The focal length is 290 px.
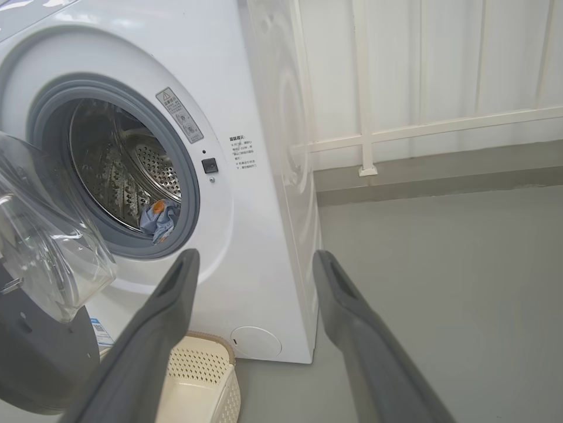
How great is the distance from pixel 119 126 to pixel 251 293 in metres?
0.652

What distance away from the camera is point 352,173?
140.6cm

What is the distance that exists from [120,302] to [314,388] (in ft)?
1.523

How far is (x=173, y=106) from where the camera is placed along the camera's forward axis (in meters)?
0.406

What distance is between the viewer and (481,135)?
4.317ft

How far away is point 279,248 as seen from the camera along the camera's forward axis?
0.467 metres

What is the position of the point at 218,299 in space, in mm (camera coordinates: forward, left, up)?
(546, 126, -174)

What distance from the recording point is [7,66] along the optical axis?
0.405 metres

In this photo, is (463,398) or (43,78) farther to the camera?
(463,398)

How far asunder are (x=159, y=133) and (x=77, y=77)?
5.91 inches

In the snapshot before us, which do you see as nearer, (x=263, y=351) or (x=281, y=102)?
(x=281, y=102)

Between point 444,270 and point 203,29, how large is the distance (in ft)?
2.667

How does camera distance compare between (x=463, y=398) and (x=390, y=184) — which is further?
(x=390, y=184)

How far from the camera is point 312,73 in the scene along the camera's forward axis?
1.266 m

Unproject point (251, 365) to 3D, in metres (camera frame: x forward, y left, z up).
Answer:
(0.633, 0.071, -0.353)

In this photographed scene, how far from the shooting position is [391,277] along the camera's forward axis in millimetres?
838

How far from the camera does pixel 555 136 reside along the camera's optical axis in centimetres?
127.2

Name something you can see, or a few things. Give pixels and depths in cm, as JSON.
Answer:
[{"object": "white railing", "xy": [431, 127], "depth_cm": 125.9}]
